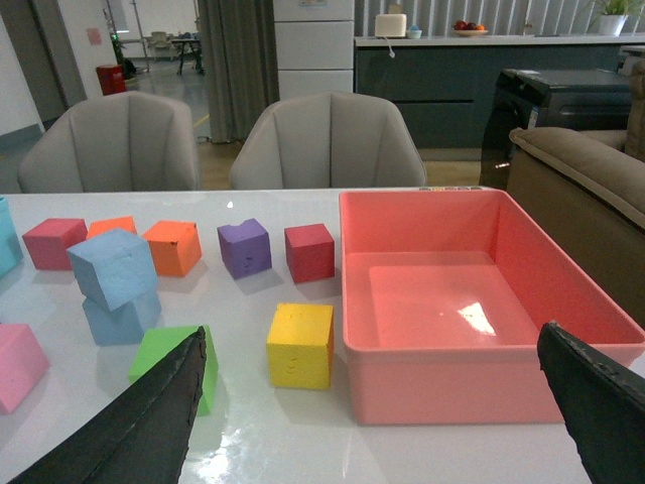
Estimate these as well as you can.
planar end effector move to the bright green foam cube @ (x=159, y=342) ... 16.5 cm to the left, 20.0 cm down
required lateral move for the matte pale-blue foam cube @ (x=113, y=266) ... left
the yellow foam cube @ (x=300, y=333) left or right of hand ... left
